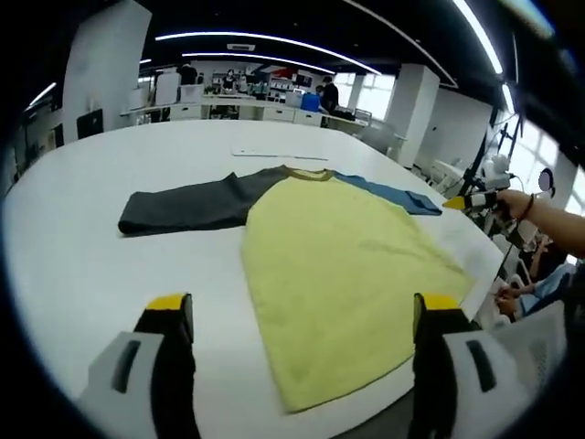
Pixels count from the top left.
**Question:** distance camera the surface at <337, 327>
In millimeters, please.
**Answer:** About 164mm

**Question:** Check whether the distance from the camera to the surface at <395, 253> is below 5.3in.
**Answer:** No

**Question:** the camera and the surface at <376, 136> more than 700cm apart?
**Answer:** No

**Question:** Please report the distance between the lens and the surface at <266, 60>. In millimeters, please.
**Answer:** About 4835mm

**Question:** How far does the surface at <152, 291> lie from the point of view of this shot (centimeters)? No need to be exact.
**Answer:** About 15cm

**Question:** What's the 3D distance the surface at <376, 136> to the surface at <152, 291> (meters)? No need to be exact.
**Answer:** About 3.11m

